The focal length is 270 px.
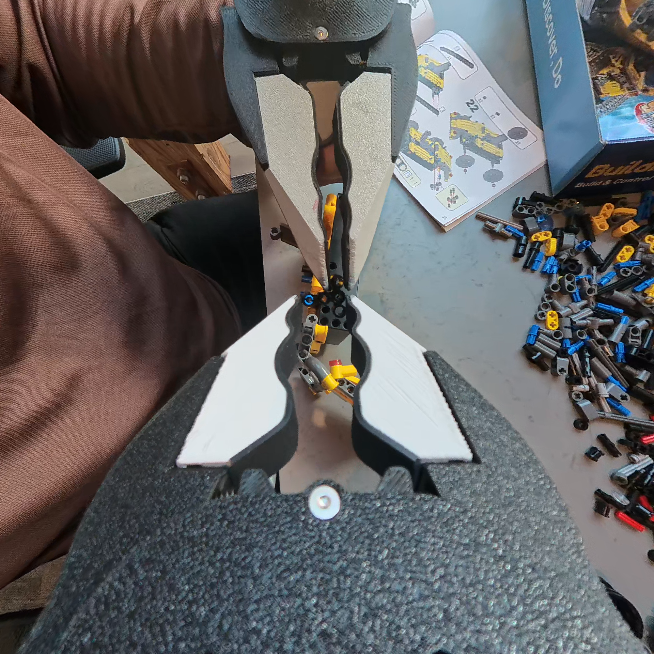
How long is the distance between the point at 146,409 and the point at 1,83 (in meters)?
0.283

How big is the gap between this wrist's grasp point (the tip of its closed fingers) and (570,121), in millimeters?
247

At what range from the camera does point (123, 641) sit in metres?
0.037

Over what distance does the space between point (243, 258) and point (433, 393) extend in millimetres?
387

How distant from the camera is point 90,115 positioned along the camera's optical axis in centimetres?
25.8

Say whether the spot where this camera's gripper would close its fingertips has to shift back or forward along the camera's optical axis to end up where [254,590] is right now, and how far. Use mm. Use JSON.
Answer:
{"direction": "back", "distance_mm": 111}

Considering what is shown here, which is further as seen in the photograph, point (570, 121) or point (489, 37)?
point (489, 37)

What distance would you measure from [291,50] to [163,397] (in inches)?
10.15

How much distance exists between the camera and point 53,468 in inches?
7.08

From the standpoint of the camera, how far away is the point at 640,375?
201mm

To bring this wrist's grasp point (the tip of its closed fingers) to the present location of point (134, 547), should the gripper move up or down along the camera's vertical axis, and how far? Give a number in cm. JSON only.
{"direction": "down", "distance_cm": 5.3}

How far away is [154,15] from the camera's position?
20.1 cm

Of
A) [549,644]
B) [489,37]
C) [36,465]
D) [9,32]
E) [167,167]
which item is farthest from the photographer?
[167,167]

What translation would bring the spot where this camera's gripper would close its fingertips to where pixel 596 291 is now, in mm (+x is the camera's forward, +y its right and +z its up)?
(62, 211, 14)

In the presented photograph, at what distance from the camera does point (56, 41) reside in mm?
219

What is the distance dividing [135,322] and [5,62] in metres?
0.218

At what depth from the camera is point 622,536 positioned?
19.1cm

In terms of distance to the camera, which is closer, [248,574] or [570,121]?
[248,574]

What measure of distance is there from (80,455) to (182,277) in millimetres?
186

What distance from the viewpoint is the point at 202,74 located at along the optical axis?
21.7 centimetres

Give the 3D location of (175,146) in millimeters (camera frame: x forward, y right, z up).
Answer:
(856, -471, 562)

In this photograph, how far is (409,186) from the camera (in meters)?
0.260

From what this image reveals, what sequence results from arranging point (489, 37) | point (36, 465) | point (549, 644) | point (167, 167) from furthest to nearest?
point (167, 167)
point (489, 37)
point (36, 465)
point (549, 644)

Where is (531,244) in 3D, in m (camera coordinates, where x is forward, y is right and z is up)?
(0.235, 0.175, 0.071)

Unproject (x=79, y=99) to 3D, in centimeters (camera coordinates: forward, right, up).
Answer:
(24.7, -22.3, 20.5)

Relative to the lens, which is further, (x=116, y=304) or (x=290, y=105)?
(x=116, y=304)

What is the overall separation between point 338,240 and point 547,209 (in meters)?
0.196
